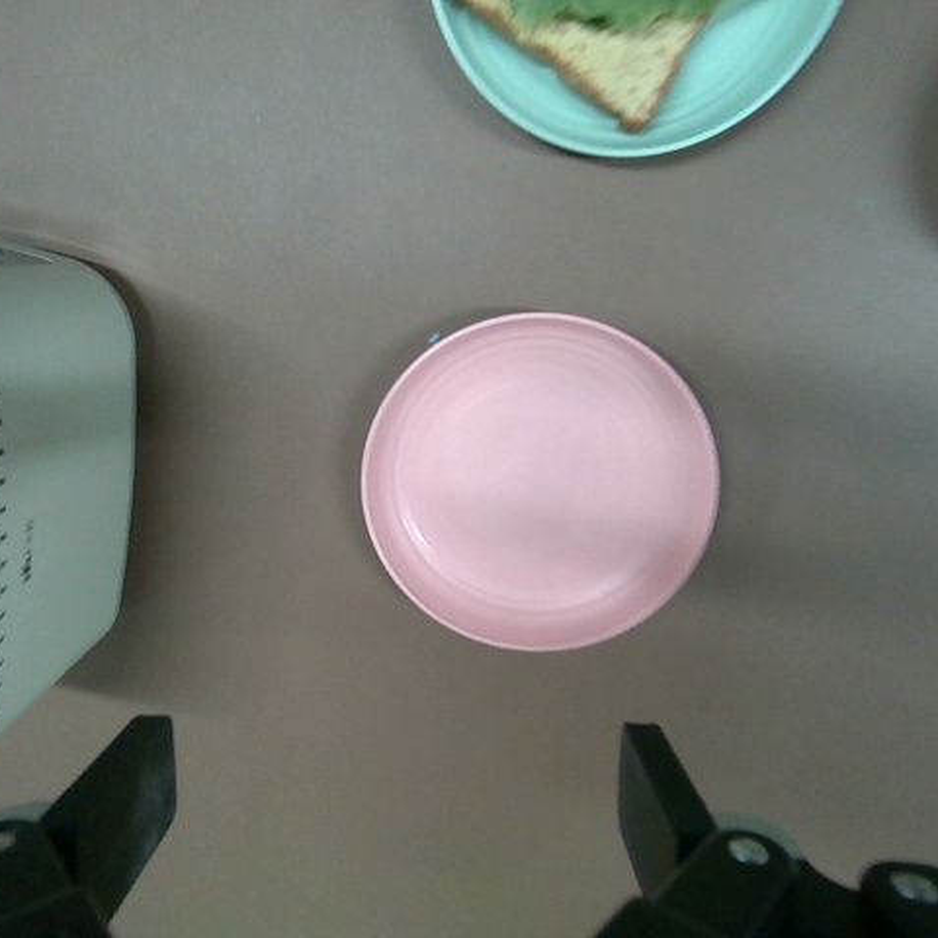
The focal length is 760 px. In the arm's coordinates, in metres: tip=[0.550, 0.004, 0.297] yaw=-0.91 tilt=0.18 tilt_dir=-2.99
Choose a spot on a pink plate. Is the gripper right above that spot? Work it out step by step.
Pink plate: pixel (542, 460)
Going straight down, the gripper lands at: (472, 460)
Offset right in the image ≈ 0.041 m
Offset up in the image ≈ 0.001 m
Image right, in the arm's axes = (cos(yaw), sin(yaw)) = (cos(-0.91), sin(-0.91)) = (0.614, -0.790)
Image up, in the arm's axes = (-sin(yaw), cos(yaw)) = (0.790, 0.614)
Move = offset right × image right + offset up × image up = 0.041 × (0.614, -0.790) + 0.001 × (0.790, 0.614) = (0.026, -0.032) m
Goal = tip + move = (0.550, 0.004) + (0.026, -0.032) = (0.576, -0.028) m
Distance to move = √(0.026² + (-0.032)²) = 0.041 m
Lined up (within 0.02 m)? 0.041 ≥ 0.02, so no
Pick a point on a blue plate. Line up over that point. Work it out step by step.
Blue plate: pixel (755, 43)
Going straight down, the gripper lands at: (472, 460)
Offset right in the image ≈ 0.142 m
Offset up in the image ≈ 0.213 m
Image right, in the arm's axes = (cos(yaw), sin(yaw)) = (cos(-0.91), sin(-0.91)) = (0.614, -0.790)
Image up, in the arm's axes = (-sin(yaw), cos(yaw)) = (0.790, 0.614)
Move = offset right × image right + offset up × image up = 0.142 × (0.614, -0.790) + 0.213 × (0.790, 0.614) = (0.255, 0.019) m
Goal = tip + move = (0.550, 0.004) + (0.255, 0.019) = (0.805, 0.023) m
Distance to move = √(0.255² + 0.019²) = 0.256 m
Lined up before the move (within 0.02 m)? 0.256 ≥ 0.02, so no
